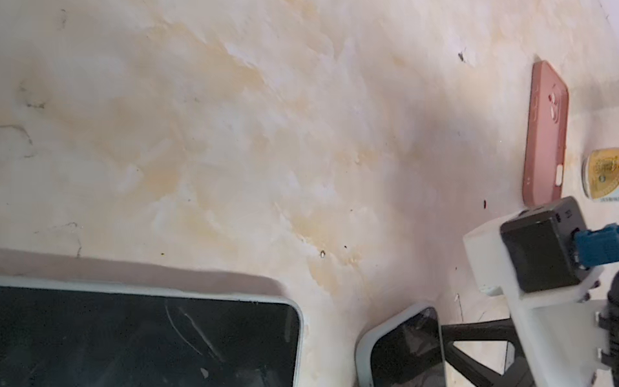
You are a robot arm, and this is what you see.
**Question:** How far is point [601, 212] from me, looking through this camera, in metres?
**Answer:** 0.576 metres

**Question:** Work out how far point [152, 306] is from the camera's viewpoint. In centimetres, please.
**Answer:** 16.5 centimetres

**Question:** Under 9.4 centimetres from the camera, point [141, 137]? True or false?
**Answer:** false

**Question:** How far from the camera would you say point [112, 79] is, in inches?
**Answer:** 6.8 inches

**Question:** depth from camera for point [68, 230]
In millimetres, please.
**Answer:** 160 millimetres

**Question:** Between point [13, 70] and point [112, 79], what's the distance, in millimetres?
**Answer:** 30 millimetres

